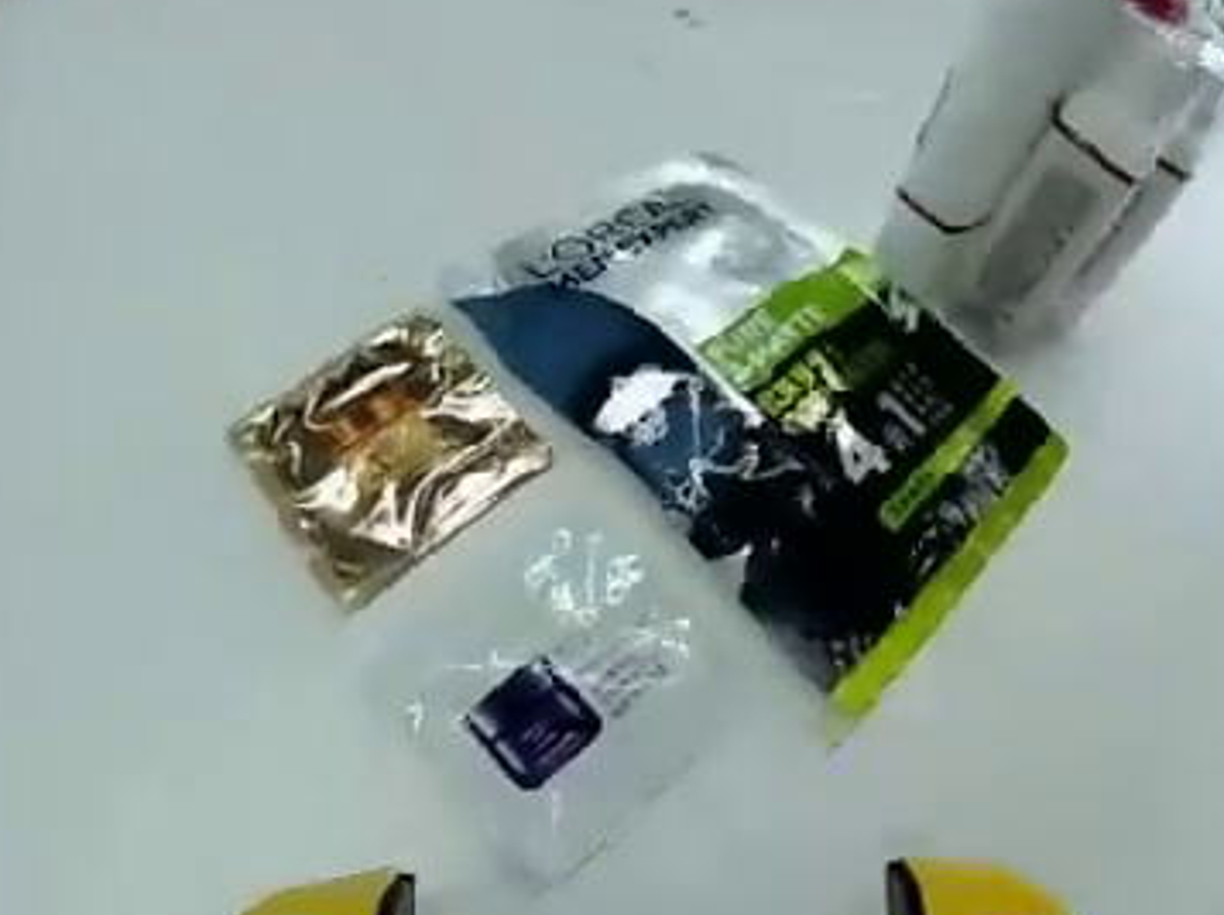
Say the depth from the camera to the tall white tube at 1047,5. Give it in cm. About 11.3 centimeters.
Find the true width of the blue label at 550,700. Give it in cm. About 2.3 centimeters.
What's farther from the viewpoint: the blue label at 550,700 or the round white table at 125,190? The round white table.
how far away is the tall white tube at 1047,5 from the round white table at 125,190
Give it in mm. About 298 millimeters.
